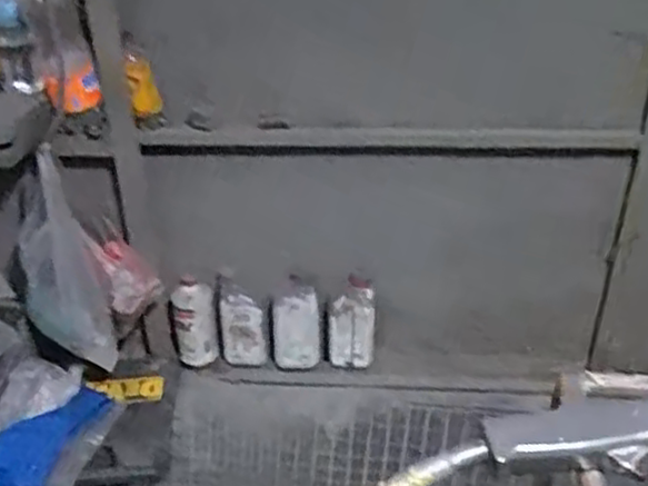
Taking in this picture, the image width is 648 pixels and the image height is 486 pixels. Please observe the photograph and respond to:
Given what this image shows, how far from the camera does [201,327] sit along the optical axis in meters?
1.604

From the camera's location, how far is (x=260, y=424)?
1564mm

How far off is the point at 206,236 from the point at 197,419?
375 mm

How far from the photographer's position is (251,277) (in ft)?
5.053

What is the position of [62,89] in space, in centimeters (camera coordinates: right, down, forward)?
(-44.7, -26.3, 132.7)

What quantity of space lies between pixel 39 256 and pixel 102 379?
0.286m

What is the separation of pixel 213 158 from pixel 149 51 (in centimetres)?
22.8

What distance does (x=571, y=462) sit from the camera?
0.598m

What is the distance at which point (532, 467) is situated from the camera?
0.590 m

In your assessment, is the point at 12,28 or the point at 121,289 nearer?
the point at 12,28

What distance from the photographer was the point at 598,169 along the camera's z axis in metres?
1.479

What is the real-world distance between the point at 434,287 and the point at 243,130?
1.617ft

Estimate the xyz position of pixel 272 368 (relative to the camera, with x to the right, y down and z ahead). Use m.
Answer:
(-0.109, 0.267, 1.660)

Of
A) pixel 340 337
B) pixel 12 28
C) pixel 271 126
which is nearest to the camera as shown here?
pixel 12 28

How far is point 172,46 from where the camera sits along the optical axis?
1427 millimetres

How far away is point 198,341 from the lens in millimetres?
1619

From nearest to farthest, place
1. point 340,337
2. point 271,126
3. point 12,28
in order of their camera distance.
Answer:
point 12,28 → point 271,126 → point 340,337

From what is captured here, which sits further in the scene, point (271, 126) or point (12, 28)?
point (271, 126)

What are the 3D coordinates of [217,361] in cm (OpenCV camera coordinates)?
(-22.6, 25.2, 165.3)

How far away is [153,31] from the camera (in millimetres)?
1423

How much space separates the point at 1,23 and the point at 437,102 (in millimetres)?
802

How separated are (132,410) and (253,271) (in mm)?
354

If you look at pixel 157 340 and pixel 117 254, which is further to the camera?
pixel 157 340
